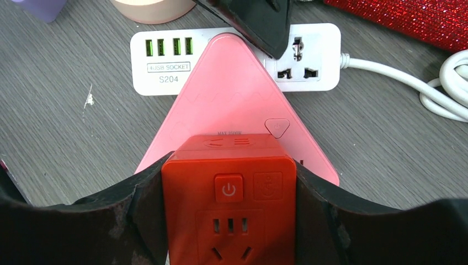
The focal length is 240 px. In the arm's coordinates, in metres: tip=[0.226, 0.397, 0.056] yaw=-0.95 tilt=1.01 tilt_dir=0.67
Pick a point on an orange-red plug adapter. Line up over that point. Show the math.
Orange-red plug adapter: at (229, 221)
Going straight down, the gripper lands at: (230, 160)
Error right in the image ≈ 0.004 m
Error up in the image ≈ -0.029 m
Image right, in the arm's axes = (cos(yaw), sin(yaw)) = (cos(-0.95), sin(-0.95)) = (0.582, -0.813)
Image up, in the arm's axes = (-sin(yaw), cos(yaw)) = (0.813, 0.582)
Move = error right × image right + error up × image up = 0.004 × (0.582, -0.813) + (-0.029) × (0.813, 0.582) = (-0.021, -0.020) m
Goal = tip + move = (0.226, 0.397) + (-0.021, -0.020) = (0.205, 0.377) m
Distance to move = √((-0.021)² + (-0.020)²) = 0.029 m
Lined up before moving (within 0.02 m)? 0.029 ≥ 0.02, so no
